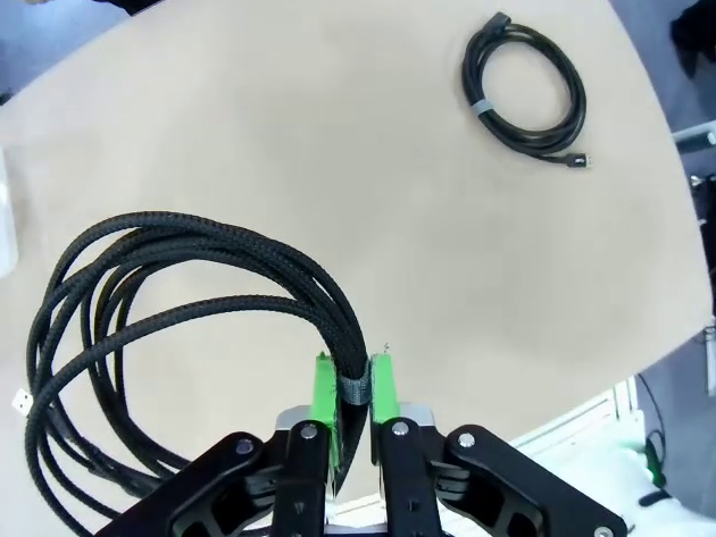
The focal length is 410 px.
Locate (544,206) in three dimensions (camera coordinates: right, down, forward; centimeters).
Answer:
(18.9, -6.4, 38.4)

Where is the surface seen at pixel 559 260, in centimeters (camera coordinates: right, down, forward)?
(20.6, -0.9, 38.7)

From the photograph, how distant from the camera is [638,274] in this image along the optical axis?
1.285 feet

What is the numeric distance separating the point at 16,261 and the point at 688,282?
81.2 centimetres

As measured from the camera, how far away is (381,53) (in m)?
0.369

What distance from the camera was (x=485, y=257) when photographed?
38.4cm

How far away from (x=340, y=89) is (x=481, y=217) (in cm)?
18.3

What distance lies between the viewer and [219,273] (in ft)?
1.227

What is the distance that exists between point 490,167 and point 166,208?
0.318 meters

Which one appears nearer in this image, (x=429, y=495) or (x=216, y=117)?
(x=429, y=495)

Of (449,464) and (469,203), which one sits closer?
(449,464)

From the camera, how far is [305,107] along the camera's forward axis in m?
0.370

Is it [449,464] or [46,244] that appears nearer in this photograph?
[449,464]

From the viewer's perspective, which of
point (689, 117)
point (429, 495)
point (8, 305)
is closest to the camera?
point (429, 495)

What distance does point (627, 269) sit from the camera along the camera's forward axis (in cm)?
39.1

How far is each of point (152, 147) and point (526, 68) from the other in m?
0.395

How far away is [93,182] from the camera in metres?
0.364

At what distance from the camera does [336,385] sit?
146mm

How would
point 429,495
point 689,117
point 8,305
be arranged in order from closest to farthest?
point 429,495 → point 8,305 → point 689,117

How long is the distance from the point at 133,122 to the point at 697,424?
7.547 ft

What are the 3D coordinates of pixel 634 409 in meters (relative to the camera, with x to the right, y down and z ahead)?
(0.463, 0.233, 0.549)

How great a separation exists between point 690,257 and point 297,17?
53.5 centimetres

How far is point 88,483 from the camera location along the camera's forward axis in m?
0.377
